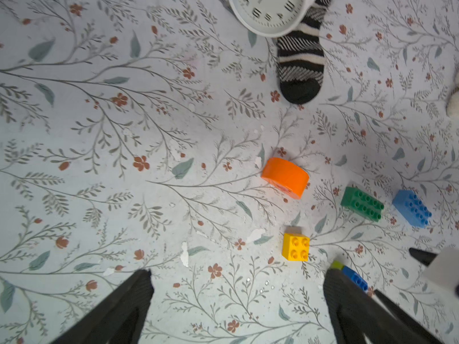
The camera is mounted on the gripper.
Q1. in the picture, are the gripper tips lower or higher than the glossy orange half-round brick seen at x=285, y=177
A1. lower

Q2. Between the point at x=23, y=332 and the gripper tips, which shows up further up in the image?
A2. the gripper tips

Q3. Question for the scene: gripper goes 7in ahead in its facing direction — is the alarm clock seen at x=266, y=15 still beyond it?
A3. yep

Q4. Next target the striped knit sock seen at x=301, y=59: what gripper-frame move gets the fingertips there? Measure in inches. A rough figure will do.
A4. 3 right / 4 up / 10 forward

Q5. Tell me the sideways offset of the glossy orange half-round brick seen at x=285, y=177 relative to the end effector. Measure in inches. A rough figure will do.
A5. 2 right

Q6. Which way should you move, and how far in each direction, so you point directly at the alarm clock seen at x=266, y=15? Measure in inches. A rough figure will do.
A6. 1 right / 6 up

